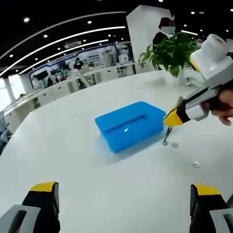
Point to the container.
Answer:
(130, 126)

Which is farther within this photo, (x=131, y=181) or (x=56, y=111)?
(x=56, y=111)

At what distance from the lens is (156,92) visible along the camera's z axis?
0.588 metres

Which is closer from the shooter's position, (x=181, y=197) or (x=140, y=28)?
(x=181, y=197)

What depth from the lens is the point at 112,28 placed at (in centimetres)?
399.5

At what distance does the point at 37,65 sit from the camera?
4342mm

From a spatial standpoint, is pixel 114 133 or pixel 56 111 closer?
pixel 114 133

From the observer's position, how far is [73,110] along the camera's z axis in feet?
2.005

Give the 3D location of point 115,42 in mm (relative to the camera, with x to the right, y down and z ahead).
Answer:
(-110, -3261, 4524)

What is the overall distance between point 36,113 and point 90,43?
4.855 metres

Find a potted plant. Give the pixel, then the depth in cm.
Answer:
[172,50], 51.4 cm

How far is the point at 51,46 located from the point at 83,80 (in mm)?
4682

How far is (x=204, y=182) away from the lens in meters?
0.150

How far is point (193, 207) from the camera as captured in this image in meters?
0.057

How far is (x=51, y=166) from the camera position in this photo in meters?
0.280

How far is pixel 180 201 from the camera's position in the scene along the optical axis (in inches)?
5.47

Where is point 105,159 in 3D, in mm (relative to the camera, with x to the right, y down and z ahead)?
(-28, 102, 269)

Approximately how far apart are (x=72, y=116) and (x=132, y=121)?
0.313 m

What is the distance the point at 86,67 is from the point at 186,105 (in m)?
5.027
